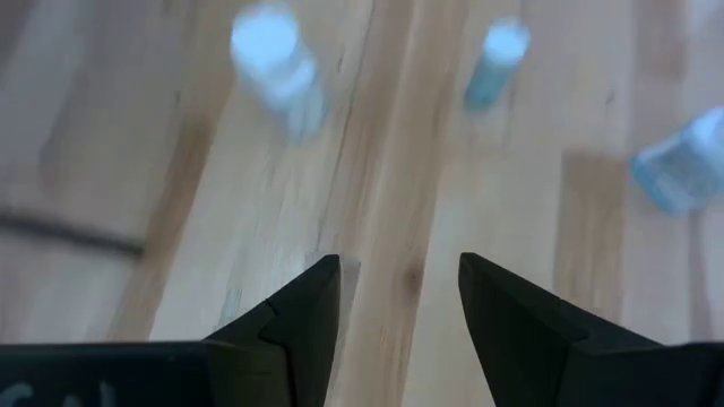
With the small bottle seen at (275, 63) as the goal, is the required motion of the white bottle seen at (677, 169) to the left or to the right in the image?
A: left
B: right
A
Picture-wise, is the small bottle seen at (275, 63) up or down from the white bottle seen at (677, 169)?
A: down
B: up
B
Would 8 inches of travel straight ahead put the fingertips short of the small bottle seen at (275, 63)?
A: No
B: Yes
A
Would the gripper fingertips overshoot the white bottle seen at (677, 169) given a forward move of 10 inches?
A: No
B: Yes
B
